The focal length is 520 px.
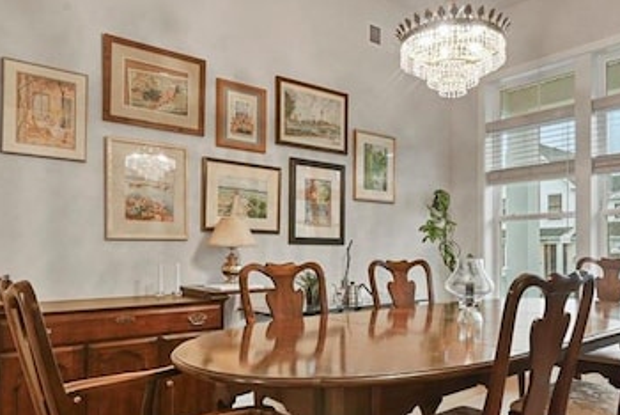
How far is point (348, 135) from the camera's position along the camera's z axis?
4.51 m

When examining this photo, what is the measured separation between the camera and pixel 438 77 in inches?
117

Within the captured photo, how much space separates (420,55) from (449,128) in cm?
256

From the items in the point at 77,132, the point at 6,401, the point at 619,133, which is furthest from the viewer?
the point at 619,133

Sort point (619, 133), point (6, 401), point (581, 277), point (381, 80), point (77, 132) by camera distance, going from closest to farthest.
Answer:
point (581, 277) → point (6, 401) → point (77, 132) → point (619, 133) → point (381, 80)

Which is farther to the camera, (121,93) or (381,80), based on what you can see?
(381,80)

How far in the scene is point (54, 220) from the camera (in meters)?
3.18

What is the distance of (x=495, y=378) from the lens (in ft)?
4.46

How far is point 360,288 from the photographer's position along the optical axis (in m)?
4.23

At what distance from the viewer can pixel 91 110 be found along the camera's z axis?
335cm

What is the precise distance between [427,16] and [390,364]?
6.76 feet

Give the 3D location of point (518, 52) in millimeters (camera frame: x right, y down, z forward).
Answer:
(1968, -1450, 4765)

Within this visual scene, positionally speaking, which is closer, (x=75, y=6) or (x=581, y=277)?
(x=581, y=277)

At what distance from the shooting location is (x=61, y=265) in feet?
10.4

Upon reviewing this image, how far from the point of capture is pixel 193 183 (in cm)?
368

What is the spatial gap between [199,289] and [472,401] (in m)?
2.13

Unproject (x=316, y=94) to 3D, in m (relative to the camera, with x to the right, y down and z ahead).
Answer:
(0.08, -0.90, 4.34)

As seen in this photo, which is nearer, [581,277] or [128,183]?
[581,277]

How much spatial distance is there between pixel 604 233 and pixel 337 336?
316cm

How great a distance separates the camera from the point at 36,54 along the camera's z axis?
3.20m

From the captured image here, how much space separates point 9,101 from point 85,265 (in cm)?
95

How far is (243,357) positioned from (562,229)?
12.2ft

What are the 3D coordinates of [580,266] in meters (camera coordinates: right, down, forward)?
(1.89, 0.41, 3.38)
